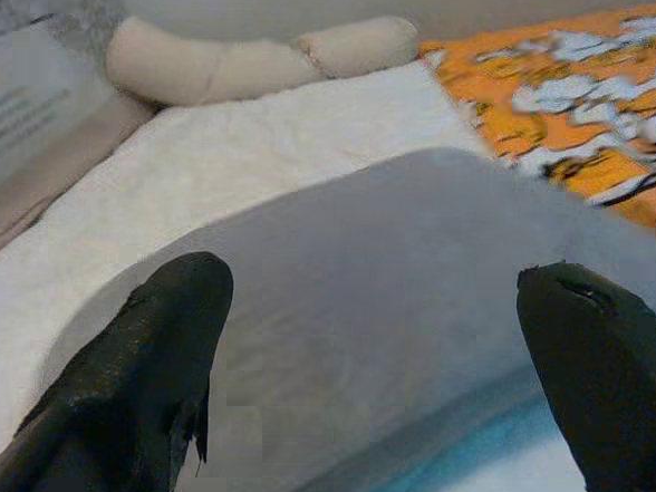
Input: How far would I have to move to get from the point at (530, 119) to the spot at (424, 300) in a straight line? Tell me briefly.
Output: It's about 56.7 cm.
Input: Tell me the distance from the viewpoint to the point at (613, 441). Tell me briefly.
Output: I'd say 6.8 cm.
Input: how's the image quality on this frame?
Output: It's soft and a bit blurry, with little fine detail.
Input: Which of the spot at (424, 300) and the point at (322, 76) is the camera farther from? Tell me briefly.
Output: The more distant is the point at (322, 76).
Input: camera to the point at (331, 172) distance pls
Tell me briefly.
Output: Looks like 70.5 cm.
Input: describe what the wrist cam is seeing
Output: Two dark gripper fingers over a large smooth grey surface, with white fabric, a beige roll-like object and an orange patterned cloth behind.
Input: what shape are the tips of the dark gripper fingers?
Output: The fingertips are rounded.
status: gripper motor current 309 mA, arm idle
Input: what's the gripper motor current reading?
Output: The gripper motor current is 309 mA.
